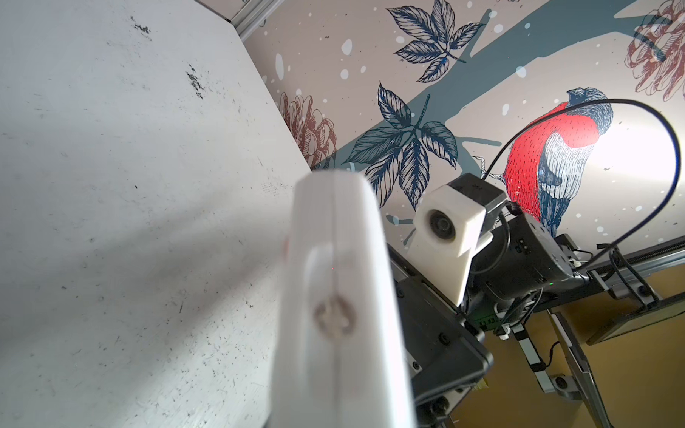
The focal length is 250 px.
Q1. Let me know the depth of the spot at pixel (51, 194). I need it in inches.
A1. ~8.0 in

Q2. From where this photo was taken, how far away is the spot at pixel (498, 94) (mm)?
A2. ~606 mm

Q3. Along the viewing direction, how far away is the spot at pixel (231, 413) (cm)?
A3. ~26.0 cm

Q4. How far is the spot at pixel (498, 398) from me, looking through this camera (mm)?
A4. ~826 mm

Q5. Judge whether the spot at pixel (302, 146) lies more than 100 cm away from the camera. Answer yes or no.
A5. No

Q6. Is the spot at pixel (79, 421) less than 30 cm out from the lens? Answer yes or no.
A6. Yes

